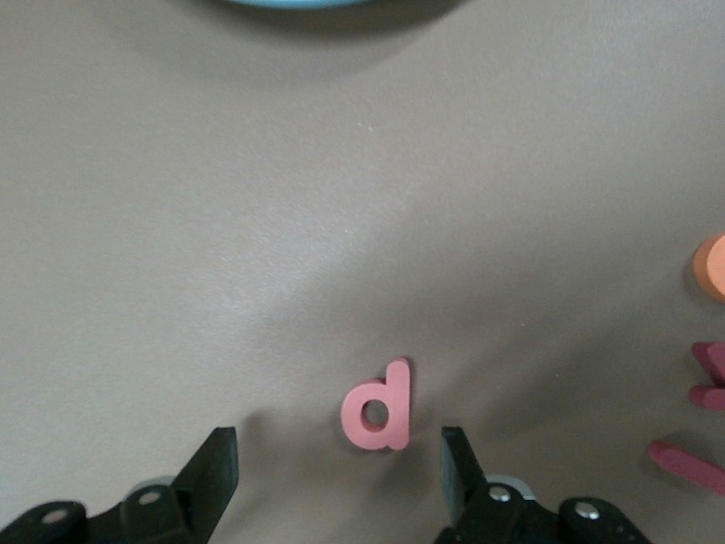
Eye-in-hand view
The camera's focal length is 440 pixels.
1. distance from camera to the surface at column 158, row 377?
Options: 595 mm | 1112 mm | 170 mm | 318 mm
170 mm
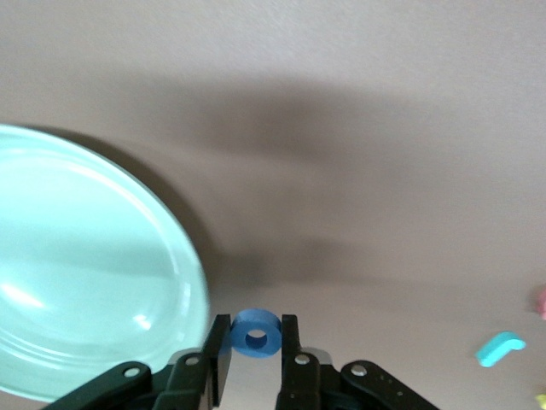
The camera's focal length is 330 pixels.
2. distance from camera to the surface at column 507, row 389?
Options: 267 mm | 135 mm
267 mm
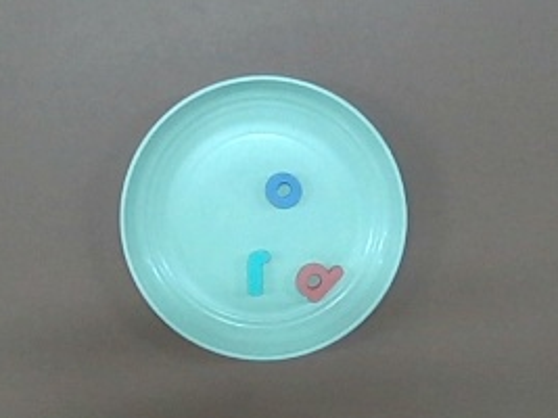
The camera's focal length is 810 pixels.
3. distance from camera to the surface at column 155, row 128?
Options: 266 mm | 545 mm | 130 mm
545 mm
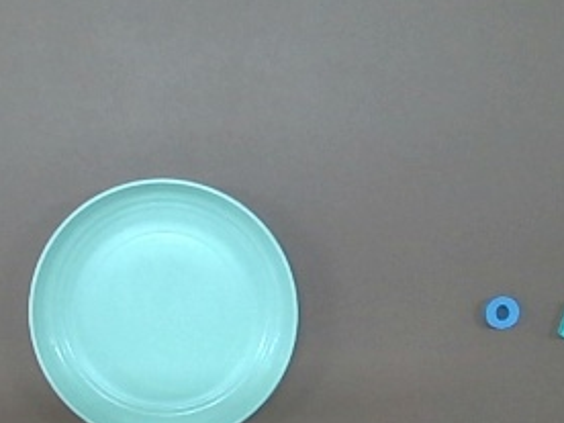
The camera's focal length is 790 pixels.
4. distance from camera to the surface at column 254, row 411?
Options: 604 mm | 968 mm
604 mm
